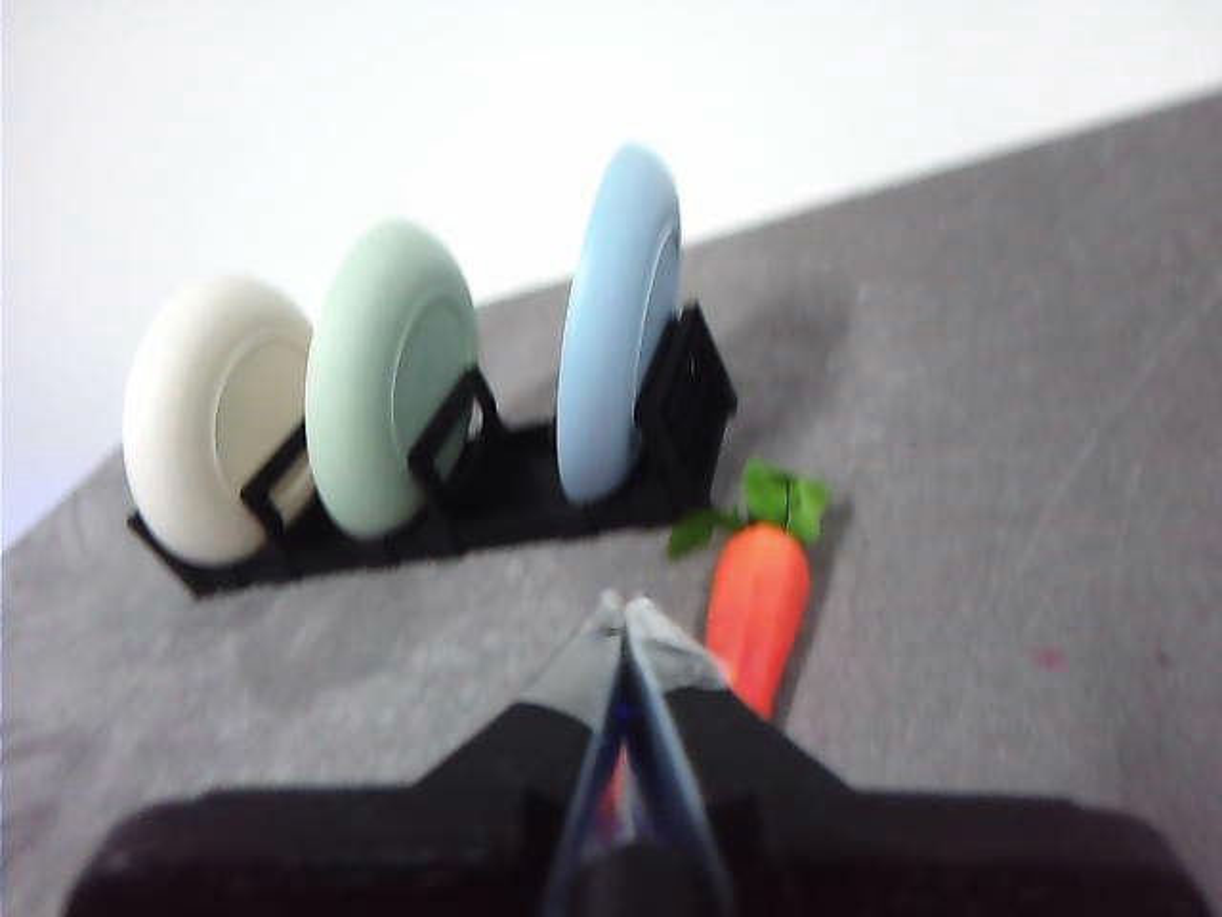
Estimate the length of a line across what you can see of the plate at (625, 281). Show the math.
Real size ≈ 17.4 cm
Opposite edges: (569, 499), (661, 163)
Apparent size = √((661 − 569)² + (499 − 163)²) = 348 px
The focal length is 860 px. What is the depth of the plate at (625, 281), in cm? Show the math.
Distance = focal length × real size ÷ apparent size = 860 × 17.4 ÷ 348 = 43.0 cm
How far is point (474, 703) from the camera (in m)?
0.43
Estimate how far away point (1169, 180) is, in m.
0.56
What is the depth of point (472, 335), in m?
0.57
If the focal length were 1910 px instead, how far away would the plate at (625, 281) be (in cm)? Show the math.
Distance = focal length × real size ÷ apparent size = 1910 × 17.4 ÷ 348 = 95.5 cm
